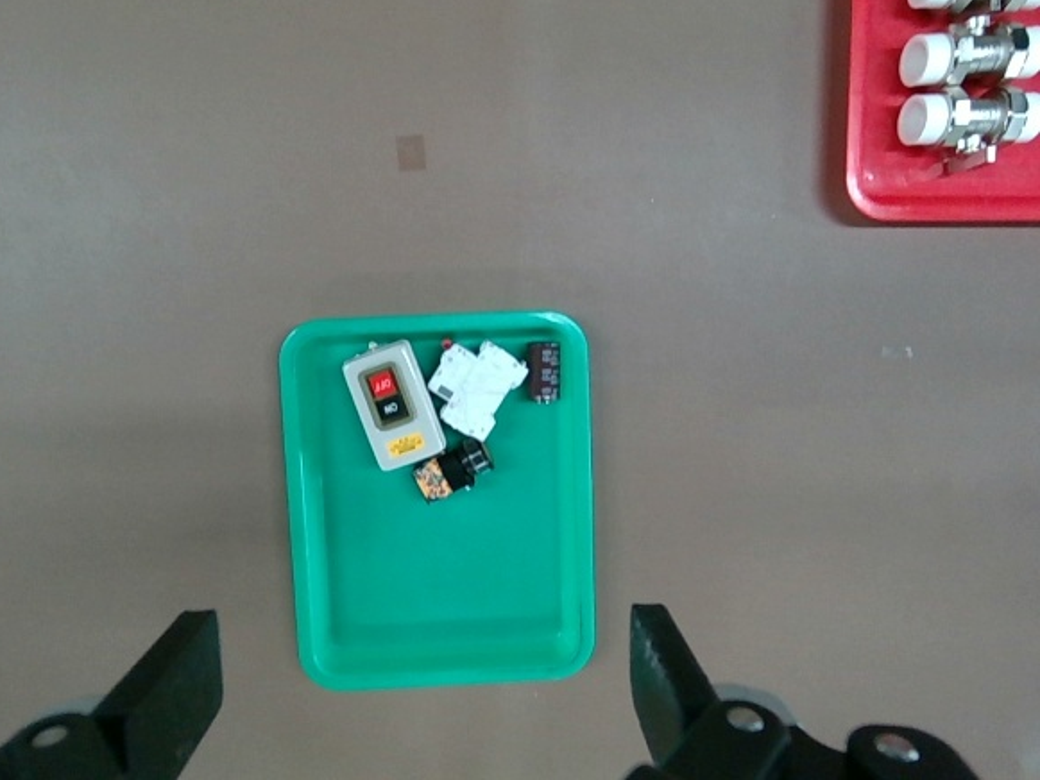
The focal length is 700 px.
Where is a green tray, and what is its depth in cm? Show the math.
Pixel: (469, 587)
Opposite edges: (431, 316), (449, 684)
Size in the image = sqrt((449 - 431)^2 + (684 - 316)^2) = 368 px
Actual size: about 33.0 cm
Depth = focal length * actual size / size in the image = 700 * 33.0 / 368 = 62.8 cm
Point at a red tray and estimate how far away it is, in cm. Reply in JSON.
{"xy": [894, 185], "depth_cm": 61.1}
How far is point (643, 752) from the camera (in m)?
0.665
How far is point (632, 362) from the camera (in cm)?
62.5
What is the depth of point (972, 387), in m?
0.638
